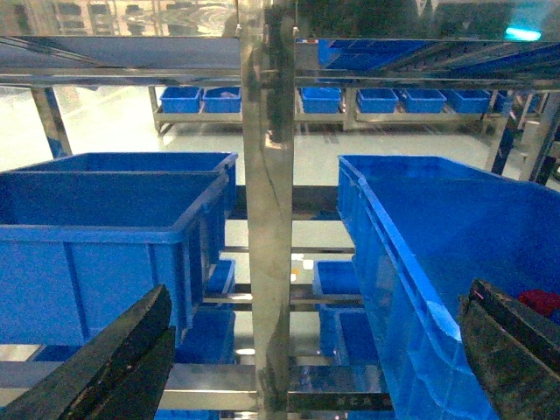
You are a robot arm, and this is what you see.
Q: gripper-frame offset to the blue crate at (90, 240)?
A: left 232mm, down 159mm, forward 262mm
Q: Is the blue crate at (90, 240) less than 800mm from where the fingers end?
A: yes
